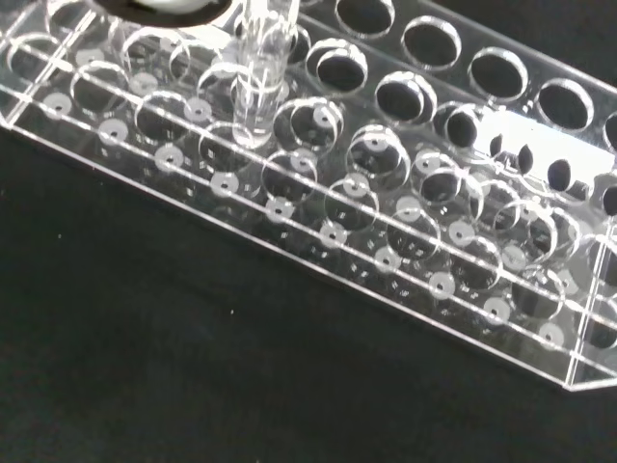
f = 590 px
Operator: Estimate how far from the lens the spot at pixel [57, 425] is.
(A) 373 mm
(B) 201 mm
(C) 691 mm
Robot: (B)
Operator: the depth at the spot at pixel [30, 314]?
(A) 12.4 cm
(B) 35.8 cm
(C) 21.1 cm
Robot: (C)
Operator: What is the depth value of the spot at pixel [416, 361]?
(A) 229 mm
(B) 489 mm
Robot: (A)
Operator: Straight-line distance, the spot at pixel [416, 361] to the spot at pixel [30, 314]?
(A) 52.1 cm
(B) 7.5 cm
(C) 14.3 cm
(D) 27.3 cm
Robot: (C)
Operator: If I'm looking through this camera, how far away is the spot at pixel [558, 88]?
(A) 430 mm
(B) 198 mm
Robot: (B)
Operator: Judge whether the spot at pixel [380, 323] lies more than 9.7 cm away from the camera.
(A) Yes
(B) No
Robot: (A)
